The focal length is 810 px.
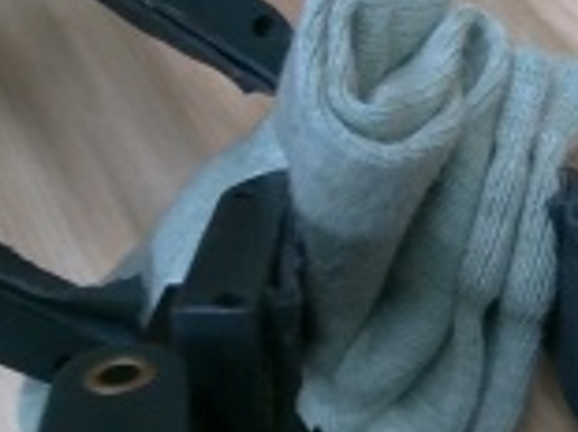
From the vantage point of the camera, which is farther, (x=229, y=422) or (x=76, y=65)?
(x=76, y=65)

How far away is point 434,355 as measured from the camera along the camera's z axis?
88 millimetres

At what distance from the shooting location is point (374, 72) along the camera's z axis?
3.28 inches

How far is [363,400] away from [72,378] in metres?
0.03

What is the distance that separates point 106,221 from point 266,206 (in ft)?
0.24

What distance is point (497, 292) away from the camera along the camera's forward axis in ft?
0.29

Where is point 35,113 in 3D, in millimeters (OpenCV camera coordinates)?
(-51, -21, 168)

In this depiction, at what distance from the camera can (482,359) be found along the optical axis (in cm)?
8.8

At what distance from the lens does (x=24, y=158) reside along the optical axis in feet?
0.55

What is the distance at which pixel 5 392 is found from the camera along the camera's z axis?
6.19 inches

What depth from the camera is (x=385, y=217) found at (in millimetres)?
79

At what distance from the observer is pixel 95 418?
0.06m

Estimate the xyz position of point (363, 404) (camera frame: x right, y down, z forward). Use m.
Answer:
(0.008, 0.020, 0.088)

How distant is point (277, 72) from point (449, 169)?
31mm

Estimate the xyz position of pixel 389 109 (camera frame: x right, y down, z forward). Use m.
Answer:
(0.010, -0.010, 0.077)

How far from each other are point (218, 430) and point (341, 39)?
0.04 metres

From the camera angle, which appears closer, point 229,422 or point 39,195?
point 229,422

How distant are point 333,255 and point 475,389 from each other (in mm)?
22

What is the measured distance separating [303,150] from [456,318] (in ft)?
0.09

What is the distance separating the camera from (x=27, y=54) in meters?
0.17
